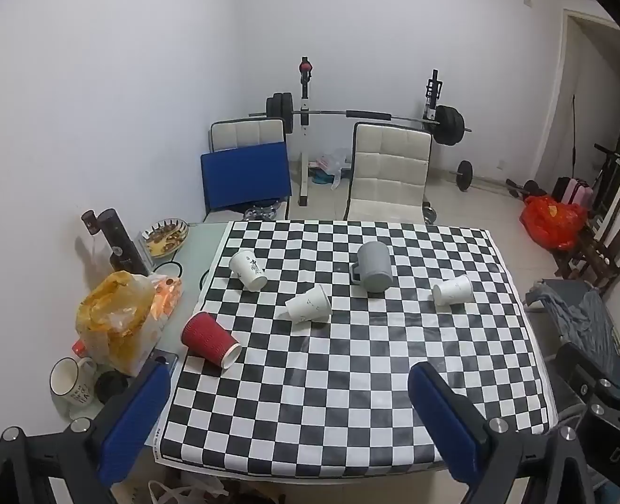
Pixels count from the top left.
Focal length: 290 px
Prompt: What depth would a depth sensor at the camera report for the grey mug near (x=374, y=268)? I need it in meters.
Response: Roughly 0.678 m from the viewpoint.

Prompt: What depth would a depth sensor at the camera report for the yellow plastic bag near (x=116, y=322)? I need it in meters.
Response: Roughly 0.398 m from the viewpoint.

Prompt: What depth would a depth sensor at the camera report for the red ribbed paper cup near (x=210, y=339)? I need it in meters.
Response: Roughly 0.540 m from the viewpoint.

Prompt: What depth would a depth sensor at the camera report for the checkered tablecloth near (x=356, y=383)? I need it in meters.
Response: Roughly 0.546 m from the viewpoint.

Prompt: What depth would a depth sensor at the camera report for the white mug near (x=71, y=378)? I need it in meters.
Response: Roughly 0.437 m from the viewpoint.

